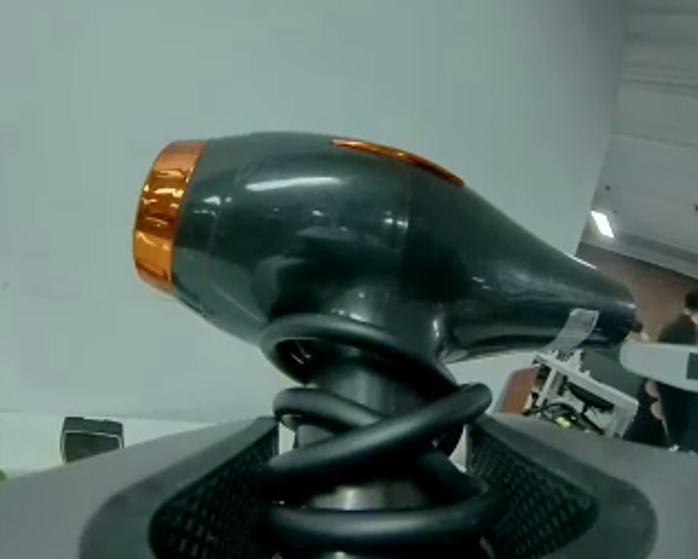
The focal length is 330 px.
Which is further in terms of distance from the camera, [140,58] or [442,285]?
[140,58]

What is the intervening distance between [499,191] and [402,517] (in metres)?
0.821

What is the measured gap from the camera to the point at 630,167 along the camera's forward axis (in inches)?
98.28

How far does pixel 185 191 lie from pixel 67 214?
0.290m

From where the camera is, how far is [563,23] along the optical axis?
28.79 inches

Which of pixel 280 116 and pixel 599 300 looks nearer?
pixel 599 300

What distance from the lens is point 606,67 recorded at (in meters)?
1.055

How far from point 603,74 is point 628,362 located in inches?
60.67

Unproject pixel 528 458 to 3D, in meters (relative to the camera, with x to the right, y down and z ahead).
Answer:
(0.045, 0.047, 0.074)

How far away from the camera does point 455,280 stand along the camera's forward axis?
0.106m

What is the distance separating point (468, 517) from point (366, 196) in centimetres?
9.5

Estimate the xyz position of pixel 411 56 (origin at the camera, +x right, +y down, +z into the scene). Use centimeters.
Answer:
(9.5, -35.4, 46.1)

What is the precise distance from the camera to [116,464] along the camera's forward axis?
6.8cm

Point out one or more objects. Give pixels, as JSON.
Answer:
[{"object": "black cord", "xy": [375, 475]}]

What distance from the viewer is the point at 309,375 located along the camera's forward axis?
10.8cm

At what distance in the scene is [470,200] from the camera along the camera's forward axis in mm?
109

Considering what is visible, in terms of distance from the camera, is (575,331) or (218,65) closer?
(575,331)

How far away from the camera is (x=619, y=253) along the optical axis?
4325 millimetres
